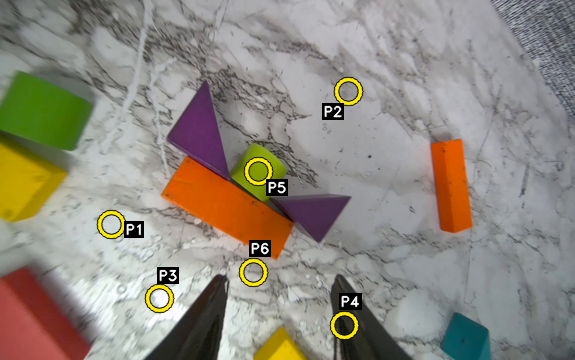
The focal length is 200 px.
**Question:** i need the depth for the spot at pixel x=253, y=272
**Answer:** About 15.6 centimeters

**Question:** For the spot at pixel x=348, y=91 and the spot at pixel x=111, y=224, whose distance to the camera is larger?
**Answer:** The spot at pixel x=348, y=91

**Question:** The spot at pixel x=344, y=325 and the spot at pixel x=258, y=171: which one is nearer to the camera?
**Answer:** The spot at pixel x=344, y=325

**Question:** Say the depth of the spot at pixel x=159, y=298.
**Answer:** About 13.5 centimeters

